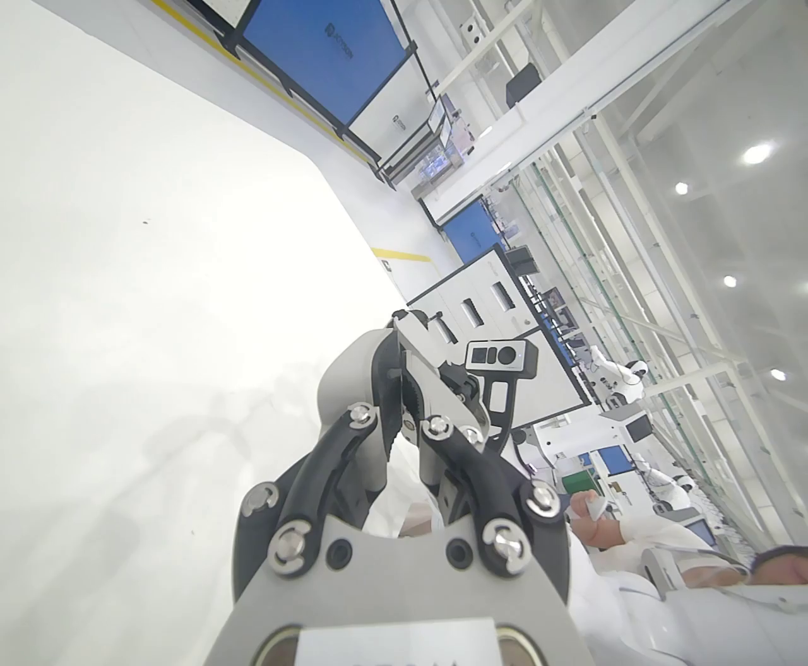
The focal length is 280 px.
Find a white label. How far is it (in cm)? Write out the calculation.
Location: (444, 641)
Edge pixels: (298, 642), (497, 642)
Apparent size = 497 - 298 = 199 px
Actual size ~ 3.2 cm
Depth = focal length * actual size / apparent size = 280 * 3.2 / 199 = 4.5 cm
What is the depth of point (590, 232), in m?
3.959
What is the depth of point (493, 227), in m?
3.752
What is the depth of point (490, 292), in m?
1.192
